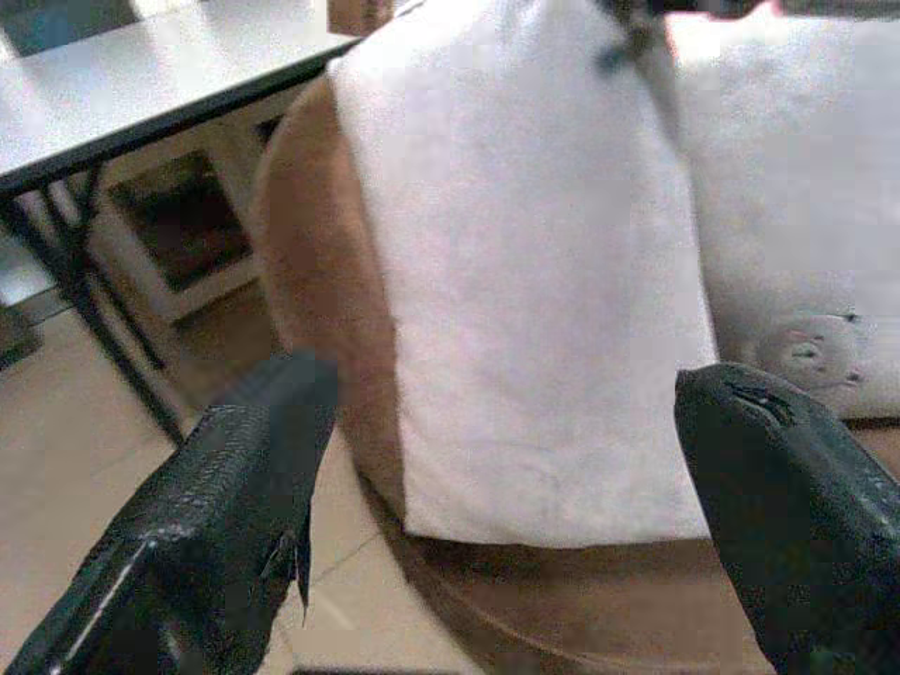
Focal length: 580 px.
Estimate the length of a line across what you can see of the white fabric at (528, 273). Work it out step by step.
True size ≈ 20.2 cm
Endpoints: (389, 297), (695, 246)
Size in the image = √((695 - 389)² + (297 - 246)²) = 310 px
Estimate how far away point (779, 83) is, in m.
0.501
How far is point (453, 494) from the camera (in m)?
0.410
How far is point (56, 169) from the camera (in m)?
0.577
